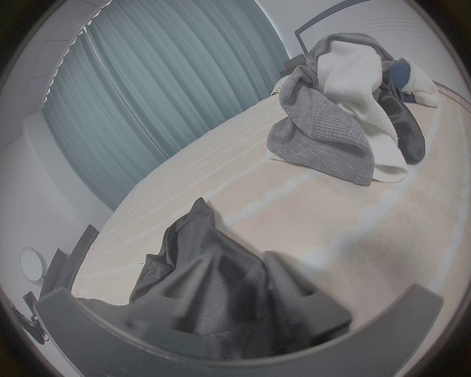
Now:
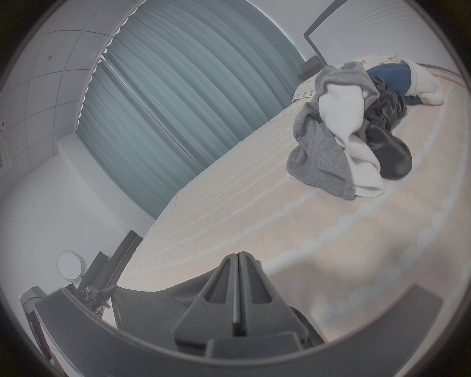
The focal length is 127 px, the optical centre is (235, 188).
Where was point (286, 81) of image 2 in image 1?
[267, 76]
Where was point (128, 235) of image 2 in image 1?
[87, 231]
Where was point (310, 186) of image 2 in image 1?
[302, 168]
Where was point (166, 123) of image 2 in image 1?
[134, 105]
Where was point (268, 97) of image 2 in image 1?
[247, 89]
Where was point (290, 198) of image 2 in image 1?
[273, 182]
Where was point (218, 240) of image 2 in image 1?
hidden
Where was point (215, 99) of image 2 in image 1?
[190, 84]
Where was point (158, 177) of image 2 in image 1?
[120, 166]
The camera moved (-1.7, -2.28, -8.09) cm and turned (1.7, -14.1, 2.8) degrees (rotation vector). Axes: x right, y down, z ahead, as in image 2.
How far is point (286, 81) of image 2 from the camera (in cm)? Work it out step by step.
In image 1: (267, 76)
Lens distortion: too large to triangulate
Depth ~ 105.5 cm
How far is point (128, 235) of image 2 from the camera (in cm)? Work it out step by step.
In image 1: (87, 231)
Lens distortion: too large to triangulate
Depth ~ 174.3 cm
